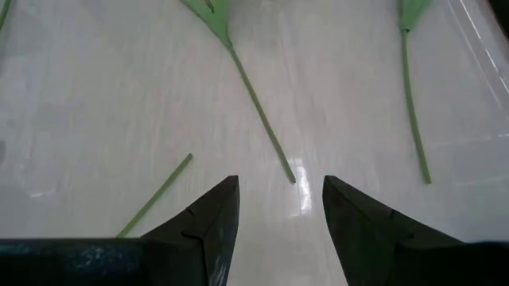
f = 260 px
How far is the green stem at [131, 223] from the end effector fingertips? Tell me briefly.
Approximately 18.9cm.
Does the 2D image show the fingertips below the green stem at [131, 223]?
No.
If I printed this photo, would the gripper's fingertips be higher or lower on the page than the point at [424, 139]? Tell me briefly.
In the photo, the gripper's fingertips appear lower than the point at [424, 139].
